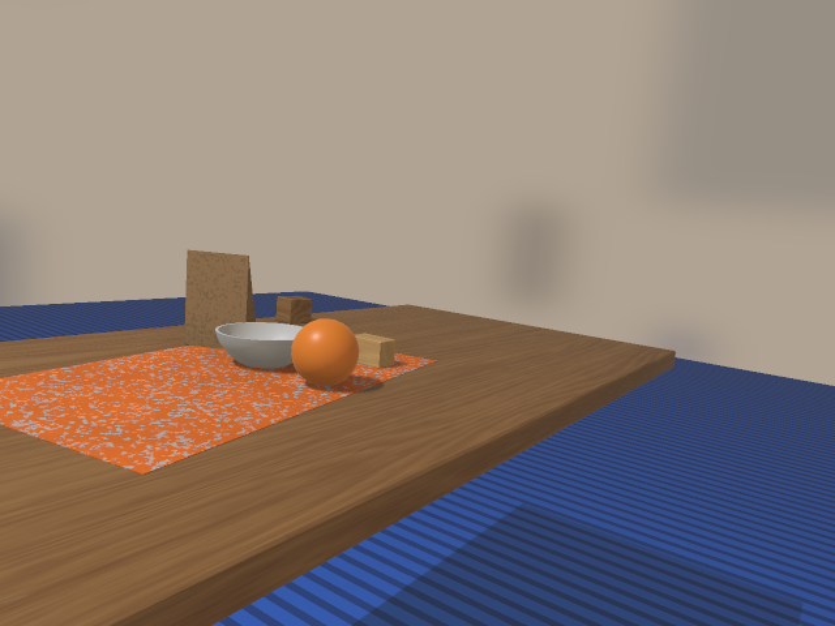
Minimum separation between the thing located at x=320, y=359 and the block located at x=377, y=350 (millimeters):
69
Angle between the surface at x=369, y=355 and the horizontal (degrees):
90
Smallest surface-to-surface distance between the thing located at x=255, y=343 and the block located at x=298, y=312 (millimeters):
212
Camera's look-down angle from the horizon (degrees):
8
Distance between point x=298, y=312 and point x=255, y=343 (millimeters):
328
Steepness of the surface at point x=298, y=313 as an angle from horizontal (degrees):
90
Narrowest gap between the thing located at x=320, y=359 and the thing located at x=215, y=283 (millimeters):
131
